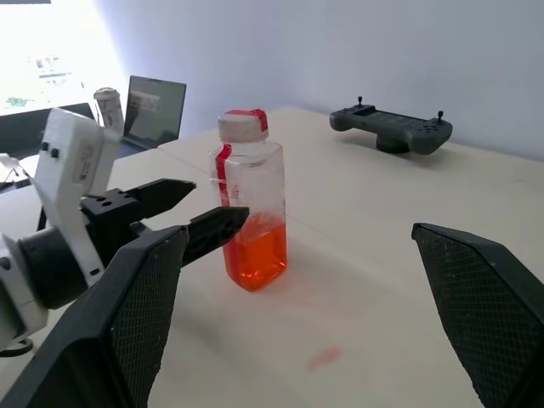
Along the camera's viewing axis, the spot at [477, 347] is 73 mm out.
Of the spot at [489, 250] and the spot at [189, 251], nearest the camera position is the spot at [489, 250].
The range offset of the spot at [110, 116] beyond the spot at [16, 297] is 1074 mm.
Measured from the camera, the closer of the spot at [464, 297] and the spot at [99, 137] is the spot at [464, 297].
